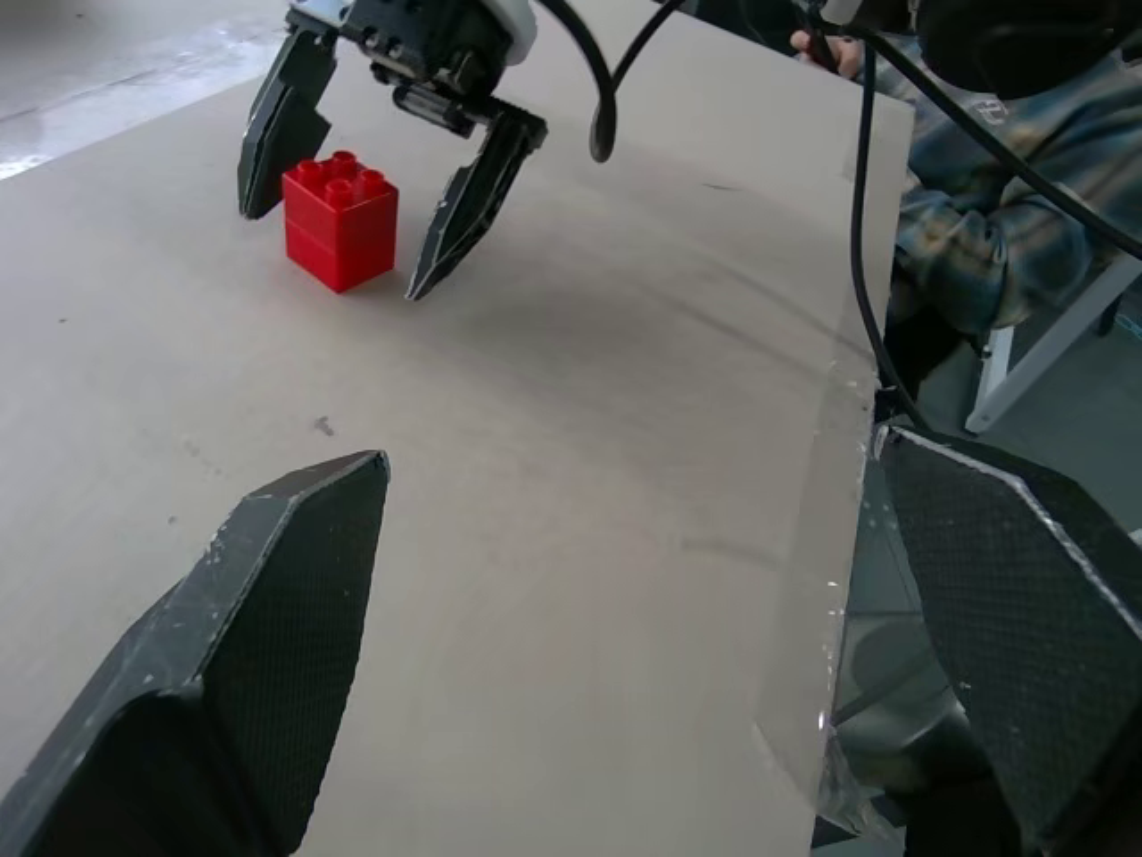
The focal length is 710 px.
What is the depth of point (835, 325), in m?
0.34
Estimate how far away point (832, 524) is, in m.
0.25
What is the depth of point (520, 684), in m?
0.18
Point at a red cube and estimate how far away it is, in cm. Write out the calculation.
Location: (341, 220)
Endpoints: (340, 152), (340, 291)
Apparent size = 291 - 152 = 139 px
Actual size: about 5.2 cm
Depth = focal length * actual size / apparent size = 710 * 5.2 / 139 = 26.6 cm
